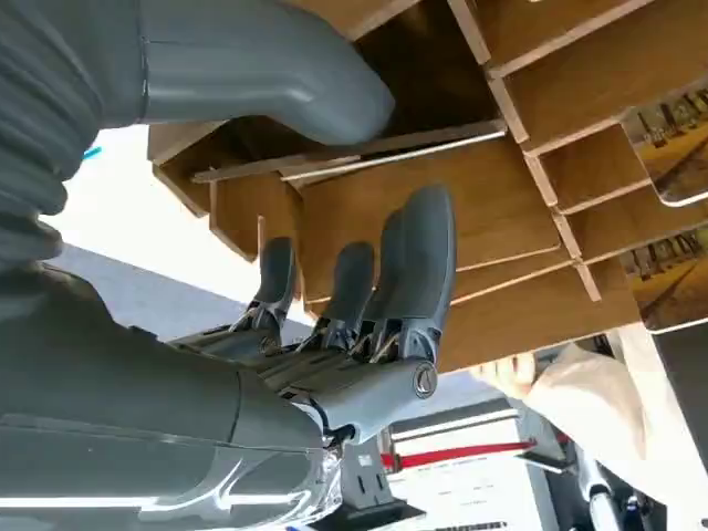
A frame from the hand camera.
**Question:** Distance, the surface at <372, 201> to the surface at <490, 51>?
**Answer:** It's about 8.6 cm.

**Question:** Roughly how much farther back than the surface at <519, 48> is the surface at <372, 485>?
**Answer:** The surface at <372, 485> sits 121.9 cm further back.

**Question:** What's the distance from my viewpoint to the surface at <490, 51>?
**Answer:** Around 11.5 cm.

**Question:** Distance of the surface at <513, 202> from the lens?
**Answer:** The surface at <513, 202> sits about 16.7 cm away.

